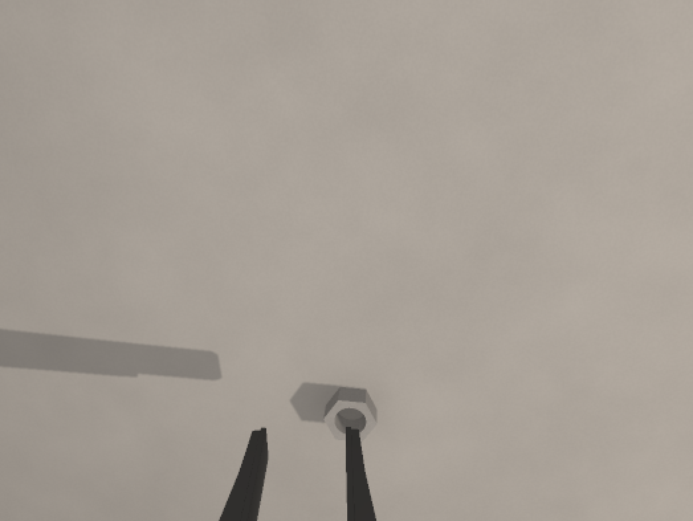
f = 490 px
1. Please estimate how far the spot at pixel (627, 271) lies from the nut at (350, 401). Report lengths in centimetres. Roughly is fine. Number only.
10
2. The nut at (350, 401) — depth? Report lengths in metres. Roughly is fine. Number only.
0.16
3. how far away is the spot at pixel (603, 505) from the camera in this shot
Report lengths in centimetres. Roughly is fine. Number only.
18
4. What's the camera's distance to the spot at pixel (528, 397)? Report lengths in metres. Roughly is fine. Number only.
0.17
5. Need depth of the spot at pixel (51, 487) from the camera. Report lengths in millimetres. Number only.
195
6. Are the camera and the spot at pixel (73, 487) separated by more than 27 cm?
no
